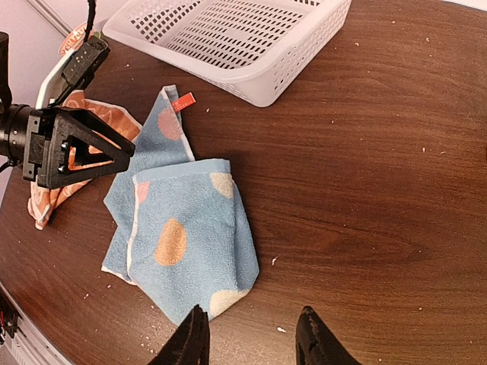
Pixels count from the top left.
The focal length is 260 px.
I need to point straight at the orange tag @ 186,100. How much left/right, how much up/down? Measure in centimetres. Answer in JSON. Count right and down as positive.
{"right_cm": -8.5, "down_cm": -5.3}
Guess how far the blue towel @ 181,245 is from the lens. Measure in centimetres. Answer in JSON.
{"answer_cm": 23.4}
Horizontally speaking, is the blue towel @ 181,245 right of the tool tip? Answer in JSON.
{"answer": false}
if the hand moves 40 centimeters straight ahead, does it still fall short of the orange tag @ 186,100
Answer in JSON.
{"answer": false}
